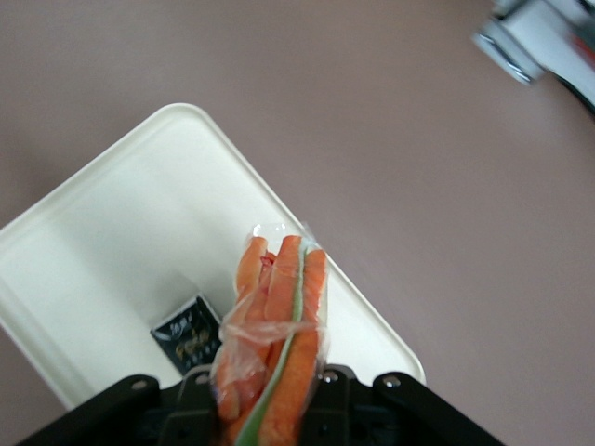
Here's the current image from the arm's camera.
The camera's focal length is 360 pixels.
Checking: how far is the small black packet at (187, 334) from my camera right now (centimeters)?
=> 31.9 centimeters
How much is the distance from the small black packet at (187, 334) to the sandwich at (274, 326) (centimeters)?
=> 23.1 centimeters
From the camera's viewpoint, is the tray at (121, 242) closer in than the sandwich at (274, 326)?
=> No
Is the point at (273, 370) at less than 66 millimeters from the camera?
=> No
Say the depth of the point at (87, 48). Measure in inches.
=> 14.5 inches
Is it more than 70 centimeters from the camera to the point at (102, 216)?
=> No
